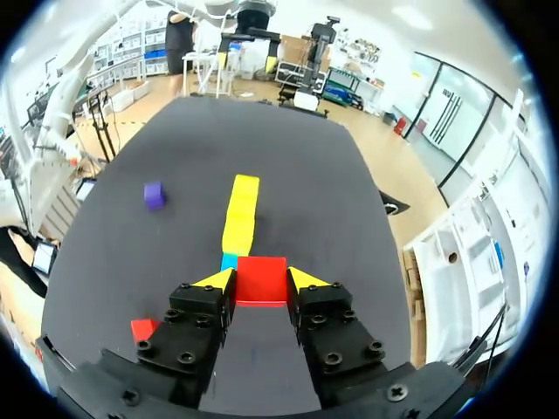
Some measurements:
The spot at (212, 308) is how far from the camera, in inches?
2.6 inches
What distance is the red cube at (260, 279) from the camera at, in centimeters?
10.6 centimeters
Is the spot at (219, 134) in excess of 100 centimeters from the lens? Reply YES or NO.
NO
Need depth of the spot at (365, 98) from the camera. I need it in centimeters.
313.6 centimeters
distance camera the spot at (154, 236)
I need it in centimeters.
24.8 centimeters
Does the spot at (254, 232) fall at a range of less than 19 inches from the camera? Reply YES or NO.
YES
